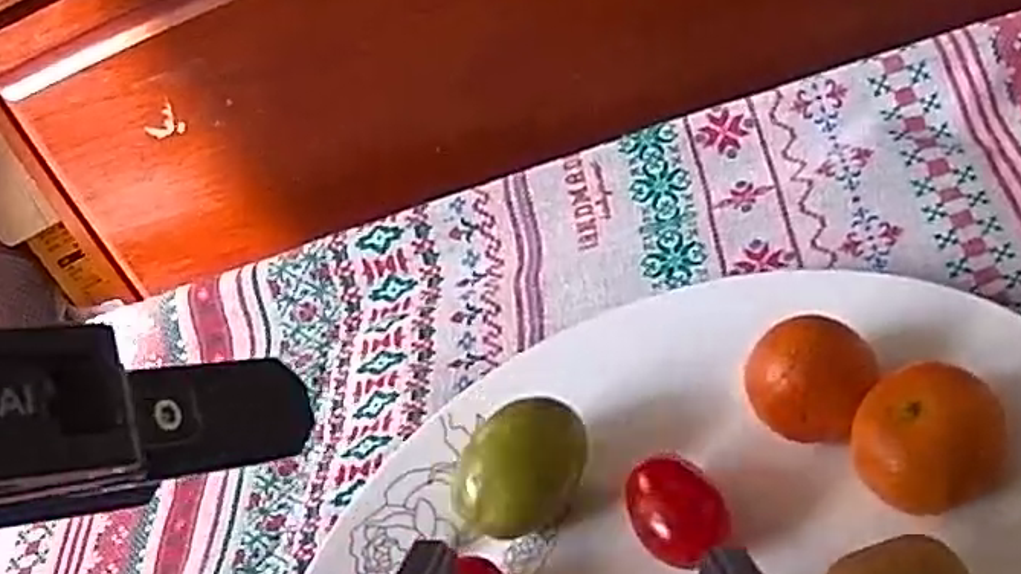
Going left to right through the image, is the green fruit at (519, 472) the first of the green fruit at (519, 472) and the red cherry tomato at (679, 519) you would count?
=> yes
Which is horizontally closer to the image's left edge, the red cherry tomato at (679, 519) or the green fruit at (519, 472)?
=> the green fruit
